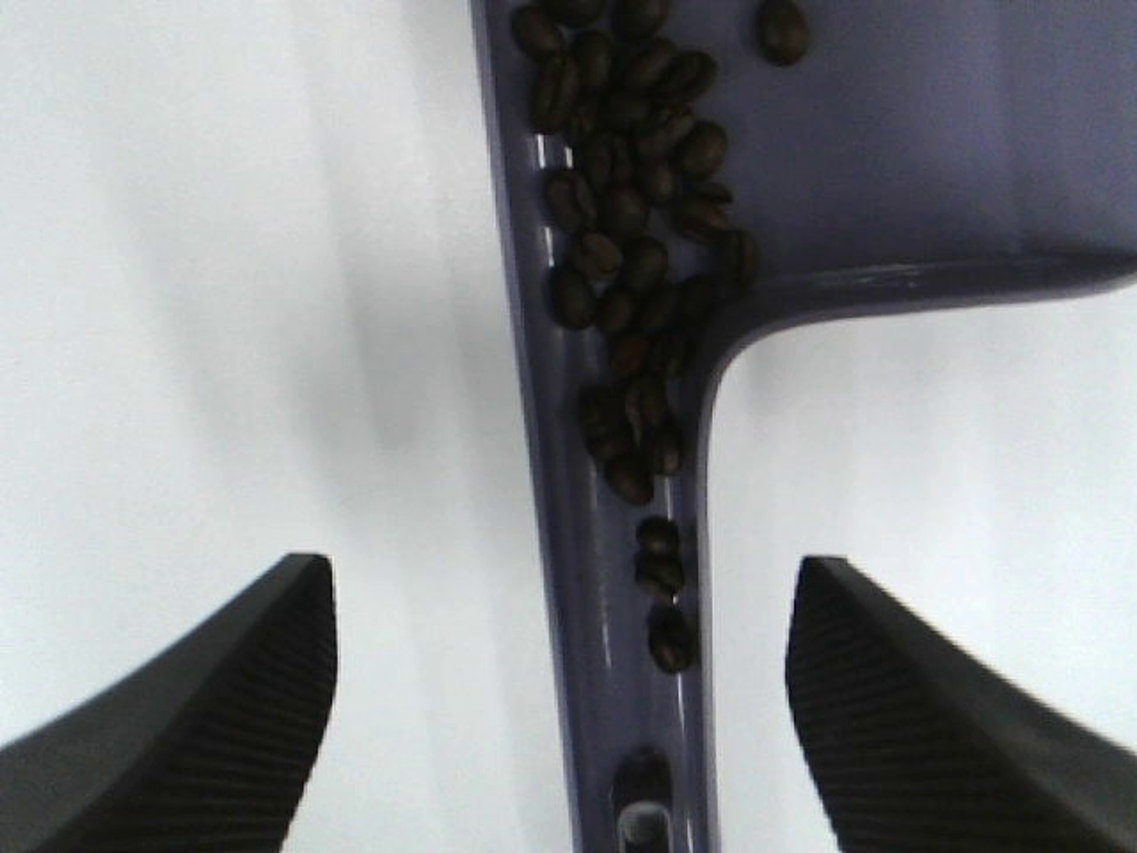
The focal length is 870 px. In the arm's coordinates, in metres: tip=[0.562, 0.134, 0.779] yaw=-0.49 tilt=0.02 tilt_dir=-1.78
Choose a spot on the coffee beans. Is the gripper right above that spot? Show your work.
Coffee beans: at (622, 233)
Going straight down, the gripper lands at: (559, 455)
Gap right in the picture ~ 0.011 m
Gap up in the picture ~ 0.042 m
Picture right, in the arm's axes = (cos(yaw), sin(yaw)) = (cos(-0.49), sin(-0.49)) = (0.882, -0.471)
Picture up, in the arm's axes = (-sin(yaw), cos(yaw)) = (0.471, 0.882)
Move = gap right * picture right + gap up * picture up = 0.011 * (0.882, -0.471) + 0.042 * (0.471, 0.882) = (0.029, 0.032) m
Goal = tip + move = (0.562, 0.134) + (0.029, 0.032) = (0.591, 0.166) m
Length of the move = sqrt(0.029**2 + 0.032**2) = 0.043 m
Lined up (within 0.02 m)? 0.043 >= 0.02, so no
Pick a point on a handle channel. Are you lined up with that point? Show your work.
Handle channel: at (604, 589)
Going straight down, the gripper lands at: (559, 455)
Gap right in the picture ~ 0.010 m
Gap up in the picture ~ -0.029 m
Picture right, in the arm's axes = (cos(yaw), sin(yaw)) = (cos(-0.49), sin(-0.49)) = (0.882, -0.471)
Picture up, in the arm's axes = (-sin(yaw), cos(yaw)) = (0.471, 0.882)
Move = gap right * picture right + gap up * picture up = 0.010 * (0.882, -0.471) + (-0.029) * (0.471, 0.882) = (-0.005, -0.030) m
Goal = tip + move = (0.562, 0.134) + (-0.005, -0.030) = (0.557, 0.104) m
Length of the move = sqrt((-0.005)**2 + (-0.030)**2) = 0.030 m
Lined up (within 0.02 m)? 0.030 >= 0.02, so no
